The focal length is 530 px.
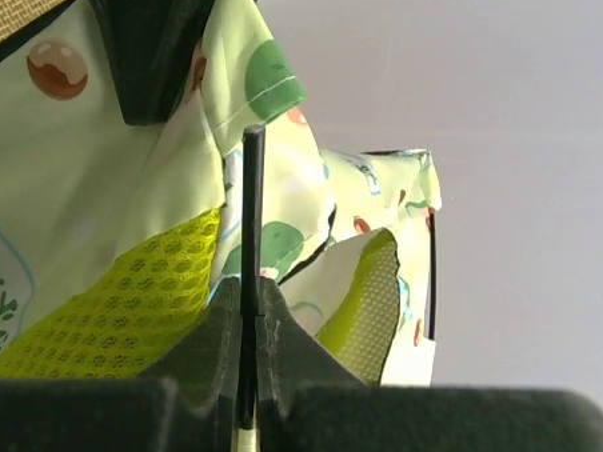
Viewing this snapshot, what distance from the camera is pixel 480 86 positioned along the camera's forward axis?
662 mm

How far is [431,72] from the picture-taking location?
27.06 inches

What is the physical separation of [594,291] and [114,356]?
59.9 cm

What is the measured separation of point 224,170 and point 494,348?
58.5 centimetres

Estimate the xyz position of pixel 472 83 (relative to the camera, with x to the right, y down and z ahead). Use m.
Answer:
(0.212, -0.178, 0.666)

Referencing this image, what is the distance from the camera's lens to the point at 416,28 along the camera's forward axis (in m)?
0.699

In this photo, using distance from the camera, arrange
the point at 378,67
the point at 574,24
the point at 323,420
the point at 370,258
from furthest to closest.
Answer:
the point at 378,67 → the point at 574,24 → the point at 370,258 → the point at 323,420

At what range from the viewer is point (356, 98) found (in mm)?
725

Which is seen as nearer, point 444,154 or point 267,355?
point 267,355

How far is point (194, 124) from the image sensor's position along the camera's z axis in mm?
118

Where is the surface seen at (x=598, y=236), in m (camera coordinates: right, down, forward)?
(0.323, 0.011, 0.601)

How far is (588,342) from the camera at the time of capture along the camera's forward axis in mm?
595

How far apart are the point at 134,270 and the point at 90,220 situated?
0.082ft

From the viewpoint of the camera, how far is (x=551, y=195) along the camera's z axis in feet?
2.041

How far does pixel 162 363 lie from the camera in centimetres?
8.3

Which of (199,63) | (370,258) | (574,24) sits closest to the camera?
(199,63)

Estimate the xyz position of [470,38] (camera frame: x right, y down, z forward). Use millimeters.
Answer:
(211, -237, 672)

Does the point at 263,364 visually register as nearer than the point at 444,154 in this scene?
Yes

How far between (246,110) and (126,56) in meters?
0.035

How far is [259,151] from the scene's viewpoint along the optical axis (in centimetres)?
10.2

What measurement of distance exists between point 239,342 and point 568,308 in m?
0.598

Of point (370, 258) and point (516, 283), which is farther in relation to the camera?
point (516, 283)

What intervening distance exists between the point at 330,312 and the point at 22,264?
21.0 centimetres
